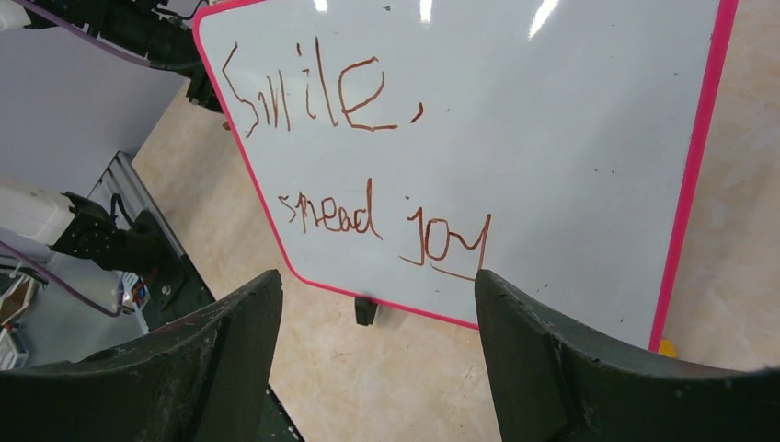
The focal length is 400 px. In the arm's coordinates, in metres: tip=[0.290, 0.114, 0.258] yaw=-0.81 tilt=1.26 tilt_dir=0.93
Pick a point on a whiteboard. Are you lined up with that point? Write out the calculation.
Whiteboard: at (472, 133)
Going straight down, the gripper lands at: (510, 330)
Gap right in the image ≈ 0.018 m (as if seen from straight overhead; perspective puts the point's pixel left of the landing spot)
Gap up in the image ≈ 0.106 m
Image right, in the arm's axes = (cos(yaw), sin(yaw)) = (cos(-0.81), sin(-0.81)) = (0.689, -0.724)
Image up, in the arm's axes = (-sin(yaw), cos(yaw)) = (0.724, 0.689)
Move = gap right · image right + gap up · image up = 0.018 · (0.689, -0.724) + 0.106 · (0.724, 0.689) = (0.089, 0.060) m
Goal = tip + move = (0.290, 0.114) + (0.089, 0.060) = (0.379, 0.174) m
Distance to move = √(0.089² + 0.060²) = 0.107 m
Lined up (within 0.02 m)? 0.107 ≥ 0.02, so no
